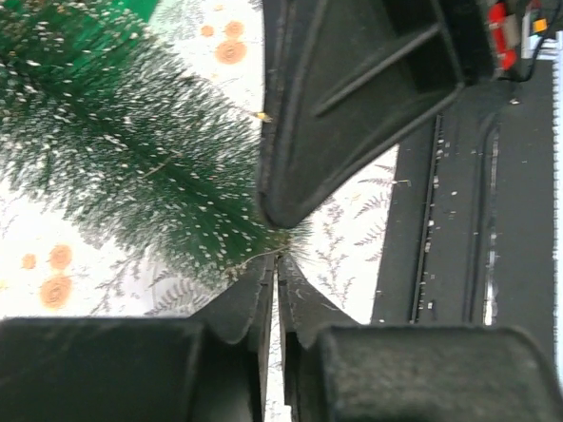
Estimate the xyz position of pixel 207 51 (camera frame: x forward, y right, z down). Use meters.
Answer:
(0.505, -0.101, -0.218)

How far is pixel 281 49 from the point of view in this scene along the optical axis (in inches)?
4.49

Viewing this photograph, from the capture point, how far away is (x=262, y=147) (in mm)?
116

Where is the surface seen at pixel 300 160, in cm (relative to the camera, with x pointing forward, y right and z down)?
(11.0, 0.5, -1.5)

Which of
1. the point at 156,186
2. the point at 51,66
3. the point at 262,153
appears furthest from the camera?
the point at 156,186

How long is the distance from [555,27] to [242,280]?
0.547 metres

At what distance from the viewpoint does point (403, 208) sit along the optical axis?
39.9 cm

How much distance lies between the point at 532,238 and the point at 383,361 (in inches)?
16.06

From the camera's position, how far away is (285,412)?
13.26 inches

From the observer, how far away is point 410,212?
15.62 inches

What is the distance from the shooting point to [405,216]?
396 mm

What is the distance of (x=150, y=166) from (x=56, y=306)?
0.305 metres

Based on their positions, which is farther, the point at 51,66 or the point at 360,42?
the point at 51,66

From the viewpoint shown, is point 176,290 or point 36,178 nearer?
point 36,178

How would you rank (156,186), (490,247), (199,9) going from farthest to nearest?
(199,9) > (490,247) > (156,186)

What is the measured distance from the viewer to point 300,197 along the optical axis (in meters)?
0.112

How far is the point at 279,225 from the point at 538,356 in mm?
84

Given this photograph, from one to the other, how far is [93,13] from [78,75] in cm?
2.7

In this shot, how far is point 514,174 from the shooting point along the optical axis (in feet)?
1.288

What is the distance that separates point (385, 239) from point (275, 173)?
302mm

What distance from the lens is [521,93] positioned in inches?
16.76

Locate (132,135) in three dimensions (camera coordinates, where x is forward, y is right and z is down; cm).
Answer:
(17.6, -7.1, -3.6)

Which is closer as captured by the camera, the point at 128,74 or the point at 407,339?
the point at 407,339
